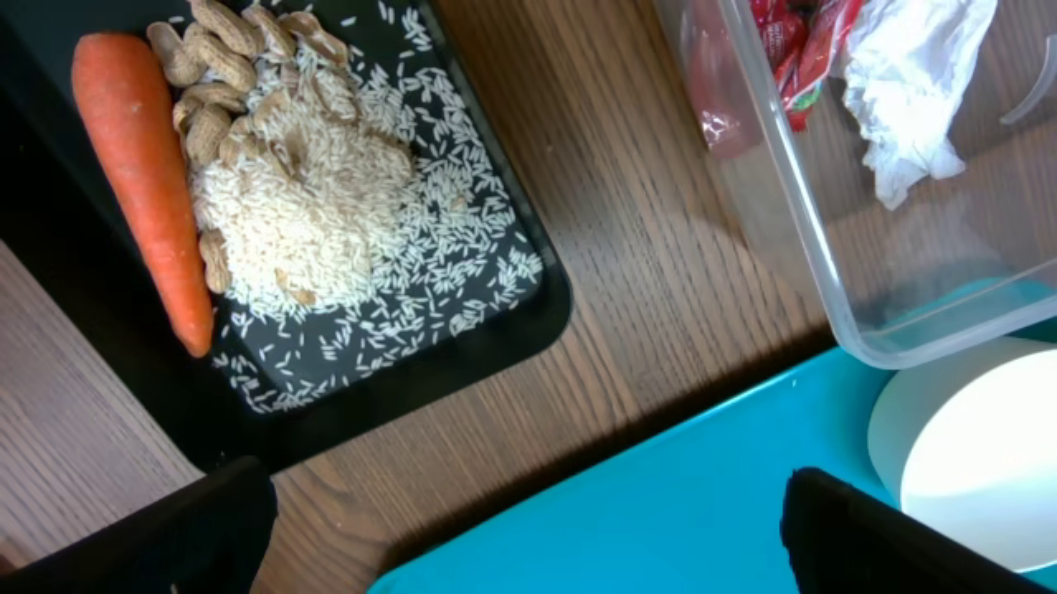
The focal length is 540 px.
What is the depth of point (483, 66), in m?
0.23
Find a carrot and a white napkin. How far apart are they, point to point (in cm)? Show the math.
Carrot: at (123, 98), depth: about 19.9 cm
White napkin: at (915, 38), depth: about 20.3 cm
Difference in the image plane: about 30.1 cm
Depth difference = 20.3 - 19.9 = 0.4 cm
Straight-line distance = sqrt(difference in the image plane^2 + depth difference^2) = sqrt(30.1^2 + 0.4^2) = 30.1 cm
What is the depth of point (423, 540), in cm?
30.7
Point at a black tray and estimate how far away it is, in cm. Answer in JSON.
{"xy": [63, 231], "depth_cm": 22.4}
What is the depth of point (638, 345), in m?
0.27
